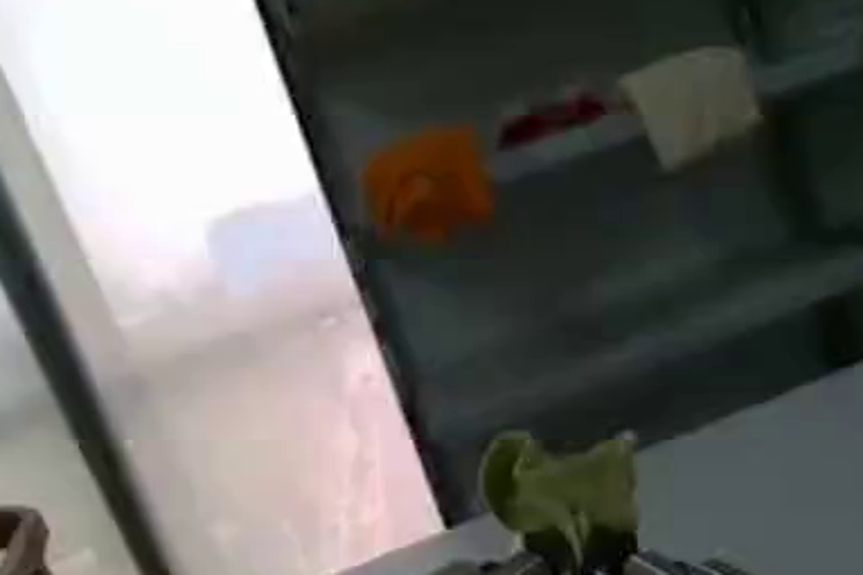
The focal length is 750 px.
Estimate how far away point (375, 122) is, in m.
1.462
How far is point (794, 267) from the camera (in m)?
1.427
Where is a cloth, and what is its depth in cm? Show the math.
Pixel: (692, 93)
Edges: (675, 57), (719, 143)
Size in pixels = sqrt((719 - 675)^2 + (143 - 57)^2) = 97 px
Physical size ≈ 15.3 cm
Distance from the camera = focal length * physical size / size in pixels = 750 * 15.3 / 97 = 118.3 cm
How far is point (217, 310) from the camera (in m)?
1.640
